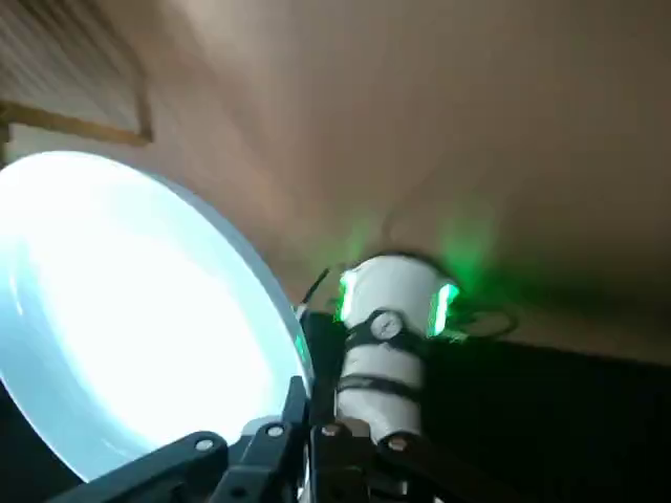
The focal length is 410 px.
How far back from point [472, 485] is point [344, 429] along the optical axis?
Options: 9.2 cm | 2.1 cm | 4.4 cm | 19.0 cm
2.1 cm
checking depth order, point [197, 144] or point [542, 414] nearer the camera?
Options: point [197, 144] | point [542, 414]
point [197, 144]
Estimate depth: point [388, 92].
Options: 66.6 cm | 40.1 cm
40.1 cm
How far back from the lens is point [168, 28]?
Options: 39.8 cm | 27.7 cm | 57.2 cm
39.8 cm
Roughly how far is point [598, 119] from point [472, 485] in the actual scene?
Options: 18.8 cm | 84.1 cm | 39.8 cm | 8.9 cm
39.8 cm
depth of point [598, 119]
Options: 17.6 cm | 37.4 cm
37.4 cm
